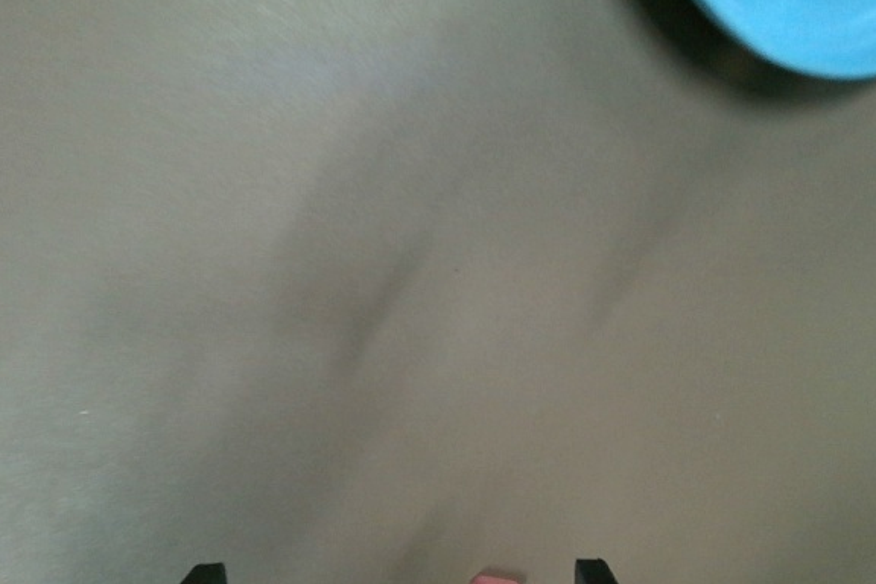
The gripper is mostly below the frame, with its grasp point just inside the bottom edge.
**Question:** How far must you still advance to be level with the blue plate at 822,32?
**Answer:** 0.084 m

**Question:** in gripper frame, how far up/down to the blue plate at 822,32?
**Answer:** up: 0.177 m

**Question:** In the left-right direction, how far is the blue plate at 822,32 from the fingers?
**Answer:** right: 0.160 m

